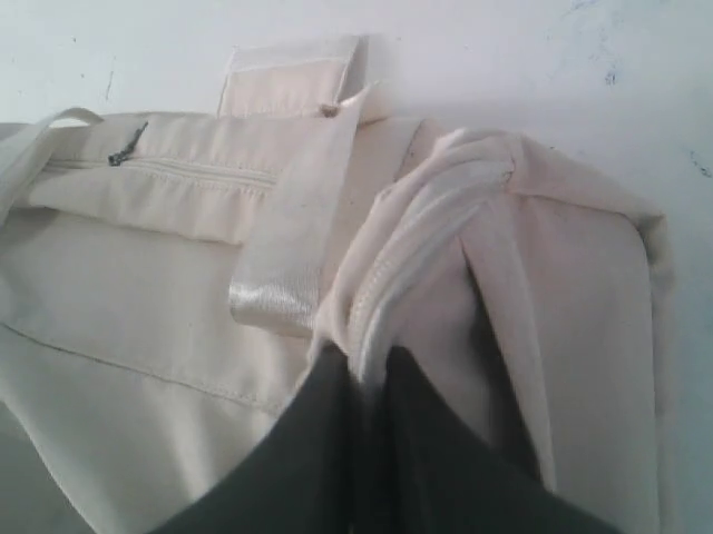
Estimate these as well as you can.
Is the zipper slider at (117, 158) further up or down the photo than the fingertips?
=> The zipper slider at (117, 158) is further up in the photo.
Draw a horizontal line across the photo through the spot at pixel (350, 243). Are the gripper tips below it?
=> Yes.
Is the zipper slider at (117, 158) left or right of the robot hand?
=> Left for the zipper slider at (117, 158).
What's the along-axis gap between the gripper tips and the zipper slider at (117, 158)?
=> 212 millimeters in the pointing direction.
